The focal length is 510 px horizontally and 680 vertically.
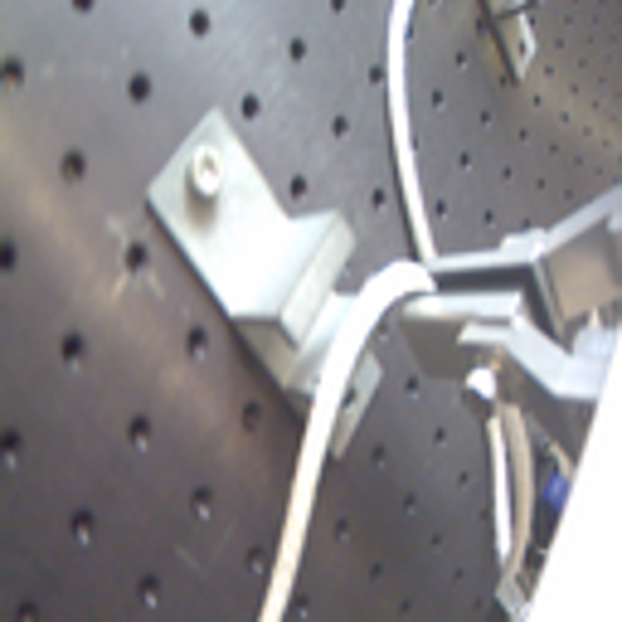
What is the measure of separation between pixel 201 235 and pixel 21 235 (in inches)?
1.89

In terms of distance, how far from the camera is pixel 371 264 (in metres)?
0.177

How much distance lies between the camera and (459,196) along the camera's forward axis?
0.207m

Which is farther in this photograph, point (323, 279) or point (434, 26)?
point (434, 26)

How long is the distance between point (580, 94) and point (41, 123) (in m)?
0.305

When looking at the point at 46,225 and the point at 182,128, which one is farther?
the point at 182,128

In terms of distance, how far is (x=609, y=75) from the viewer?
12.81 inches

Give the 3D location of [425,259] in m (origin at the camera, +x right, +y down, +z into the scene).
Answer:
(0.041, -0.015, 0.187)

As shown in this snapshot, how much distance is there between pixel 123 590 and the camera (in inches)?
4.93

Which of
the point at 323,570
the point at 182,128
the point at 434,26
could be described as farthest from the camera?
the point at 434,26

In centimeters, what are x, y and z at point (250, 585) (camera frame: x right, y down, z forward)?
(-2.0, 6.3, 14.9)

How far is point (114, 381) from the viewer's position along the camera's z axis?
124 millimetres

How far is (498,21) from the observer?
223 millimetres

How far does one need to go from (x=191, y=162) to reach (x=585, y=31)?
0.983ft

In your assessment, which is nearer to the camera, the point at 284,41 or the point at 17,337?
the point at 17,337

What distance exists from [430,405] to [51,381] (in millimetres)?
139

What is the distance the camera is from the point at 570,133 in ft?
0.908

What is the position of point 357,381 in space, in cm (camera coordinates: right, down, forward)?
(1.4, 1.7, 16.9)

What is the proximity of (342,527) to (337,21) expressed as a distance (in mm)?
133

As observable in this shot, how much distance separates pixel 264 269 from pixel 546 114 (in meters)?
0.199

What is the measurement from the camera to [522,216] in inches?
9.40

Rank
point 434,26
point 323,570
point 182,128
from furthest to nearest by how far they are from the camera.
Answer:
1. point 434,26
2. point 323,570
3. point 182,128

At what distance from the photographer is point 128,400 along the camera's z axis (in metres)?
0.127
